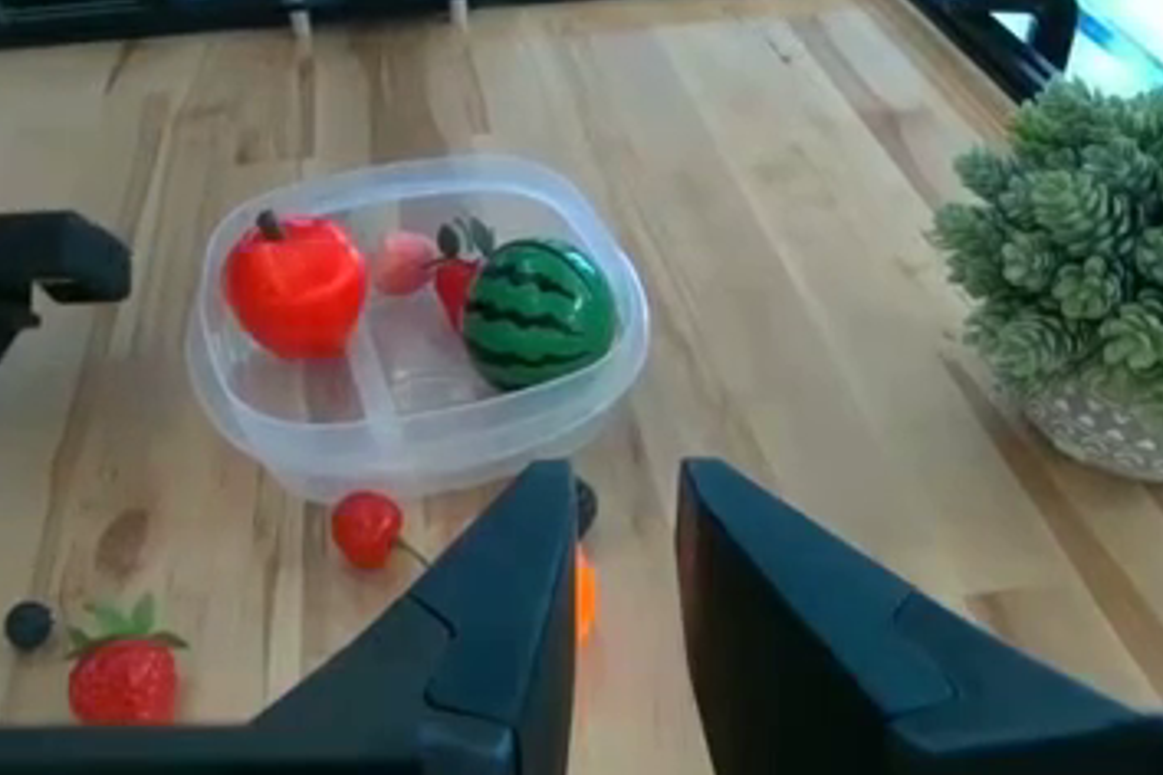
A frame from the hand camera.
**If the red fruit @ (294, 267) were knocked directly away from the striped green ball, would it slide toward the left or right edge of the picture?**
left

**If the arm must grab whichever item is horizontally nearer the left edge of the image, which does it take, the striped green ball or the red fruit @ (294, 267)?**
the red fruit

**Suppose the image is cut in two down the middle and only the left piece is saved. Is the strawberry @ (126, 678) in the saved piece?**
yes

